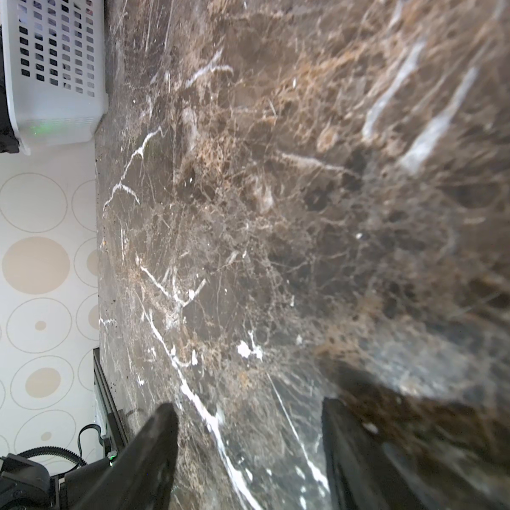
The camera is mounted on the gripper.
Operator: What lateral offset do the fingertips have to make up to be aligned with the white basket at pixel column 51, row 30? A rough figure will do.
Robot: Should be 24 centimeters left.
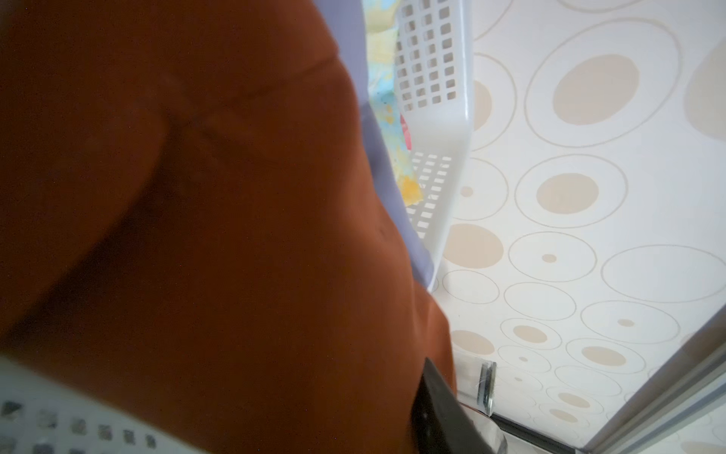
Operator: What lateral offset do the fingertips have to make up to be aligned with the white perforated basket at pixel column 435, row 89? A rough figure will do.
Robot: Should be 7 centimeters right.
